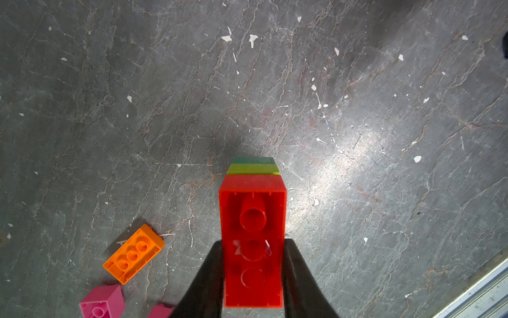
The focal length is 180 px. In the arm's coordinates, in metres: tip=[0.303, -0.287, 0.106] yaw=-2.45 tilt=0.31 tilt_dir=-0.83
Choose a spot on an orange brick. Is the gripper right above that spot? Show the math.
Orange brick: pixel (143, 244)
Spot straight below the gripper: (253, 253)
Gap right in the picture ~ -0.124 m
Gap up in the picture ~ -0.060 m (measured parallel to the ground, though from here the point appears above the landing spot)
Picture right, in the arm's axes = (cos(yaw), sin(yaw)) = (cos(-2.45), sin(-2.45)) = (-0.770, -0.638)
Picture up, in the arm's axes = (-sin(yaw), cos(yaw)) = (0.638, -0.770)
Move = gap right * picture right + gap up * picture up = -0.124 * (-0.770, -0.638) + (-0.060) * (0.638, -0.770) = (0.057, 0.125) m
Goal = tip + move = (0.303, -0.287) + (0.057, 0.125) = (0.360, -0.162) m
Length of the move = sqrt(0.057**2 + 0.125**2) = 0.137 m
Lined up (within 0.02 m)? 0.137 >= 0.02, so no
